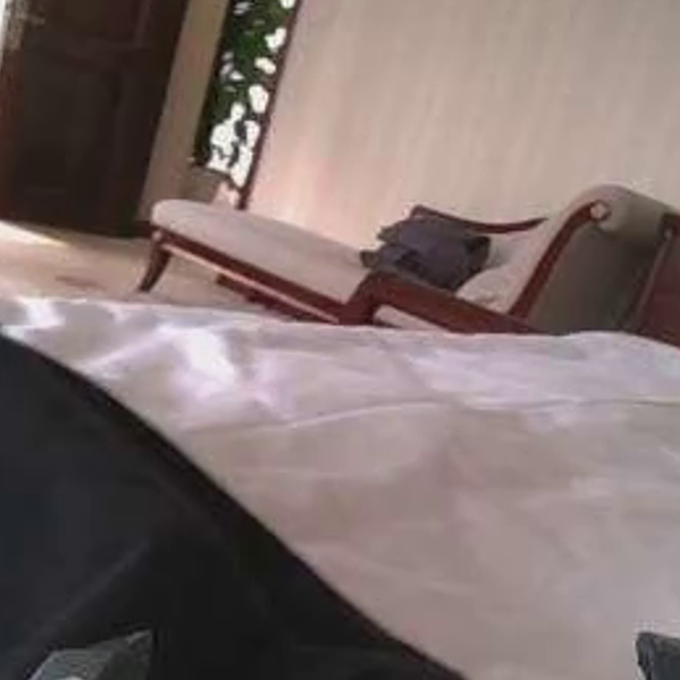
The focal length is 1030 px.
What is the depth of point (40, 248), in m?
4.37
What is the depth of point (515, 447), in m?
0.68
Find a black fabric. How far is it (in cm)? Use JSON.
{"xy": [431, 250], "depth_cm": 355.2}
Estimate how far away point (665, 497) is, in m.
0.69
